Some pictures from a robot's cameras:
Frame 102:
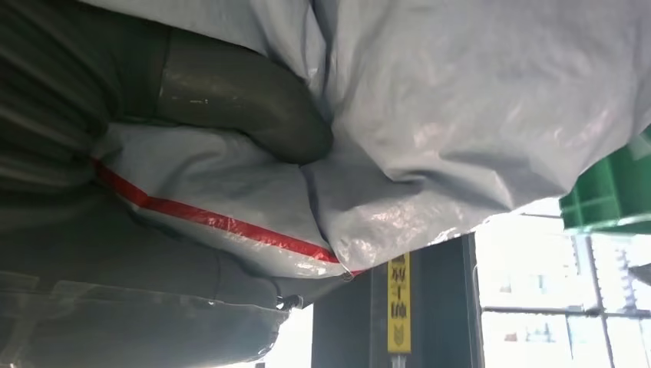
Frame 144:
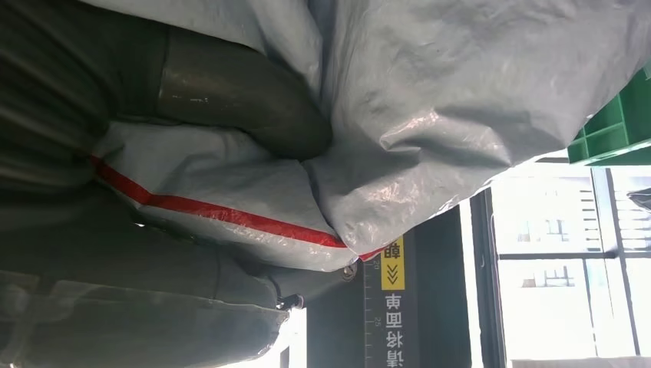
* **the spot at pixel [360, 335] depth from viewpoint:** 0.283 m
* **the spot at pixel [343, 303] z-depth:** 0.287 m
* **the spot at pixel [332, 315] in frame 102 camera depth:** 0.286 m
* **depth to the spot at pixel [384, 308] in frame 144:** 0.291 m
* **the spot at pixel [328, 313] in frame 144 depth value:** 0.285 m
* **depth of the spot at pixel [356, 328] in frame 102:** 0.285 m
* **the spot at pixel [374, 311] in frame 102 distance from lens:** 0.291 m
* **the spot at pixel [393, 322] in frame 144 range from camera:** 0.289 m
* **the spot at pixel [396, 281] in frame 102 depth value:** 0.301 m
